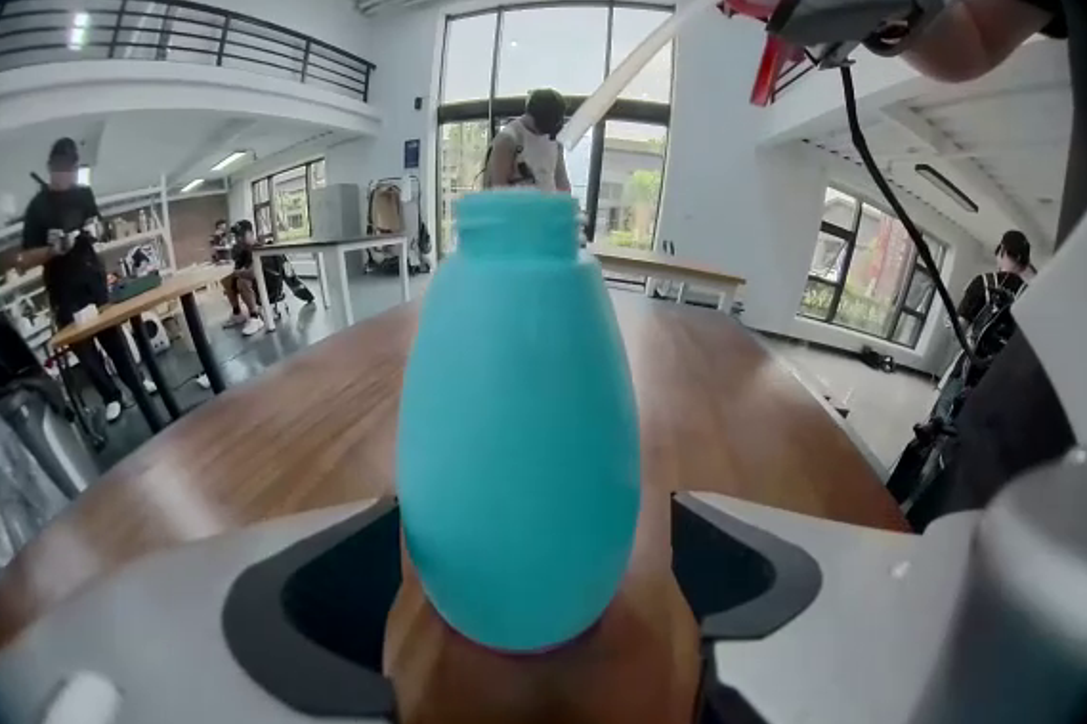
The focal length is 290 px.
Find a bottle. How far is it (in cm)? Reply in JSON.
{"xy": [518, 421], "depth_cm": 6.9}
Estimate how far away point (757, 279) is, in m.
3.305
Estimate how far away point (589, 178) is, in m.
3.596
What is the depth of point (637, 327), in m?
0.425
